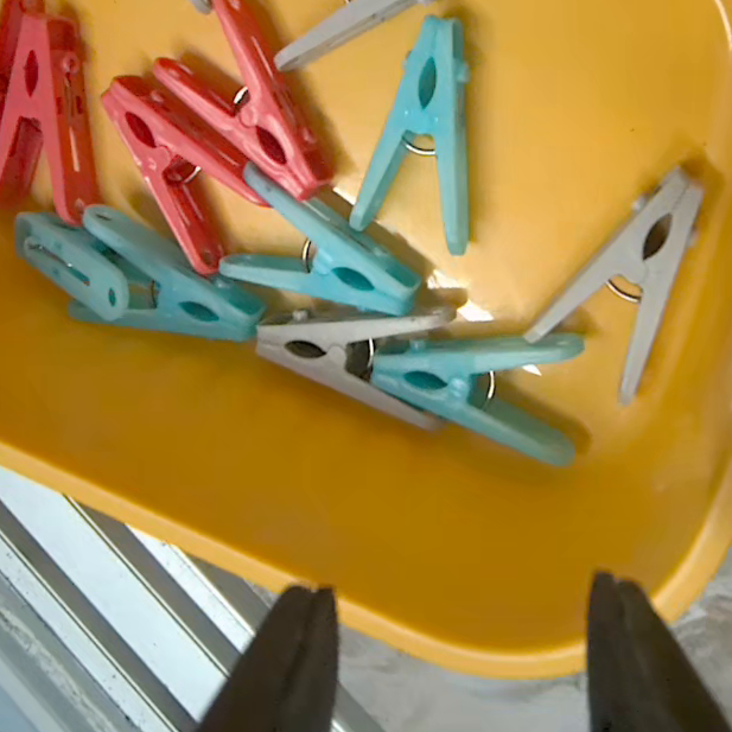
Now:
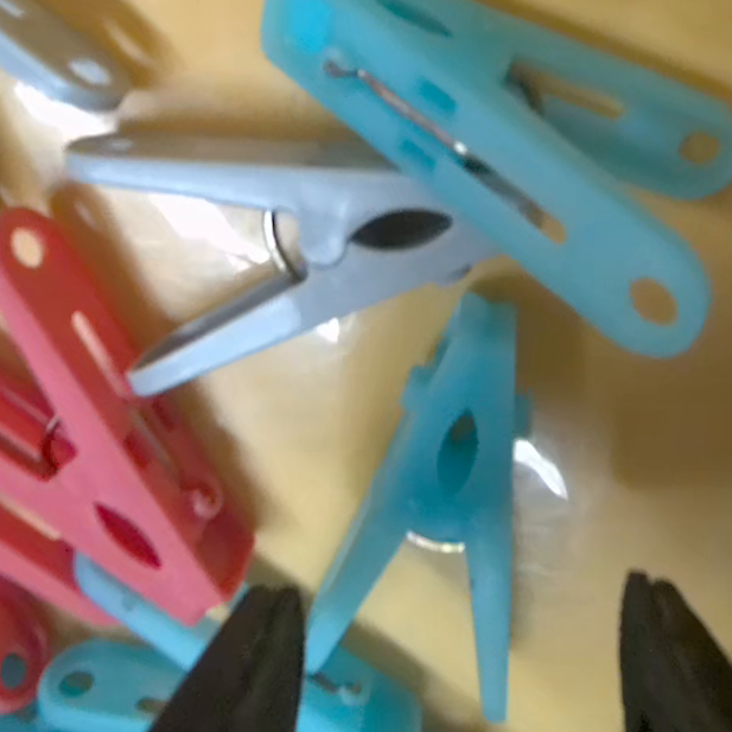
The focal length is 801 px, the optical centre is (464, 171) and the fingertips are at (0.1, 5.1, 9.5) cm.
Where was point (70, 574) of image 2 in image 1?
[242, 175]
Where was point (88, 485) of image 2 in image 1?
[254, 114]
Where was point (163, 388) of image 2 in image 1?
[290, 63]
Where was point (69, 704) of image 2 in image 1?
[234, 262]
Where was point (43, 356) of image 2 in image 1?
[238, 53]
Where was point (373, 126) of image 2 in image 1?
out of view
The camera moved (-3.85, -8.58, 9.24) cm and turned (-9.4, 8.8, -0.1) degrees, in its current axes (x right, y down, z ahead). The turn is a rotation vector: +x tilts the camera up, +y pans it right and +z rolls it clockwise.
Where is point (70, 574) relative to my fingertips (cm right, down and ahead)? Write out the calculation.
In image 1: (242, 175)
Lens distortion: small
With the camera's turn undone = (242, 175) rotated by (9.4, -8.8, 0.1) degrees = (98, 38)
Parallax in y = 38 - 574 = -536 px
Pixels from centre = 38 - 171 = -133 px
Depth = (focal length · move down - pixels from centre · move ahead) / parallax = (801 · (-8.58) - (-133) · 9.24) / (-536) = (-6872.58 - (-1228.92)) / (-536) = -5643.66 / (-536) = 10.5 cm
Right of the camera ≈ -5.2 cm
Down from the camera ≈ 4.9 cm
From the fingertips = (right, down, depth) - fingertips = (-5.2, 4.9, 10.5) - (0.1, 5.1, 9.5) = (-5.3, -0.2, 1.0) cm
Is that point where the fingertips would close? no
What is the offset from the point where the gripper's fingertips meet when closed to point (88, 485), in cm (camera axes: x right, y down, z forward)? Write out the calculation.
In image 1: (254, 114)
Lens distortion: small
With the camera's turn undone = (254, 114) rotated by (9.4, -8.8, 0.1) degrees = (108, -29)
Parallax in y = -29 - 485 = -514 px
Pixels from centre = -29 - 171 = -200 px
Depth = (focal length · move down - pixels from centre · move ahead) / parallax = (801 · (-8.58) - (-200) · 9.24) / (-514) = (-6872.58 - (-1848)) / (-514) = -5024.58 / (-514) = 9.8 cm
Right of the camera ≈ -4.6 cm
Down from the camera ≈ 3.6 cm
From the fingertips = (right, down, depth) - fingertips = (-4.6, 3.6, 9.8) - (0.1, 5.1, 9.5) = (-4.7, -1.5, 0.3) cm
Is that point where the fingertips would close? maybe
